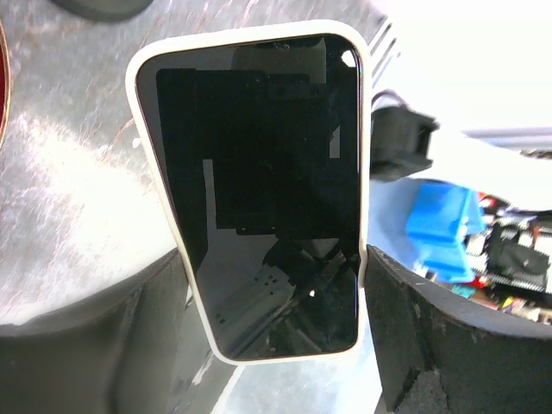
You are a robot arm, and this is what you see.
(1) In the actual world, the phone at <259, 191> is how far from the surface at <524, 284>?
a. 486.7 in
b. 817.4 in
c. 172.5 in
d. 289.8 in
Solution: c.
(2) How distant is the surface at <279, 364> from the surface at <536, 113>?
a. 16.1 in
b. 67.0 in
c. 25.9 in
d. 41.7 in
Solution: c.
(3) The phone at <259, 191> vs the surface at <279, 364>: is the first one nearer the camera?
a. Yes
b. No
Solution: a.
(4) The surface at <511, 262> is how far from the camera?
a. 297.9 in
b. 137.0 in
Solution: b.
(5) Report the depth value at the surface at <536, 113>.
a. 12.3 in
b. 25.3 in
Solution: b.
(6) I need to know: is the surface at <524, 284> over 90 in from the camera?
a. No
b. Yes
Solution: b.
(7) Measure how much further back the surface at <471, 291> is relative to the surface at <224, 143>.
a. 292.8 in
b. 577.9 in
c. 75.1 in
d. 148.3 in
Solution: d.
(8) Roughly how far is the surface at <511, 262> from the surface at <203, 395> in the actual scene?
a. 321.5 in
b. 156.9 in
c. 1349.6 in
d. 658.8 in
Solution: b.
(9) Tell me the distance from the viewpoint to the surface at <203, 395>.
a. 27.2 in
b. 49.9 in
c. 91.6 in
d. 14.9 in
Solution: d.
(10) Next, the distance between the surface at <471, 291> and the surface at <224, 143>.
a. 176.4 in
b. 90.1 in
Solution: a.
